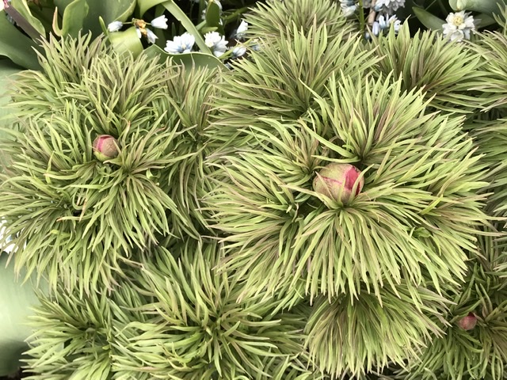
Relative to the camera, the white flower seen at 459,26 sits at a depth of 0.431 m.
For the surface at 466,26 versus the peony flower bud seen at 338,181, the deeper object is the surface at 466,26.
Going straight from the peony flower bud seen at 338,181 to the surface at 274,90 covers 0.065 m.
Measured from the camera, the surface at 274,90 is 0.349 m away.
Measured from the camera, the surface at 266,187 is 0.332 m away.
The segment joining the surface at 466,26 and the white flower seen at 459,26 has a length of 0.006 m.
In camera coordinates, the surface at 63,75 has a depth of 0.389 m.
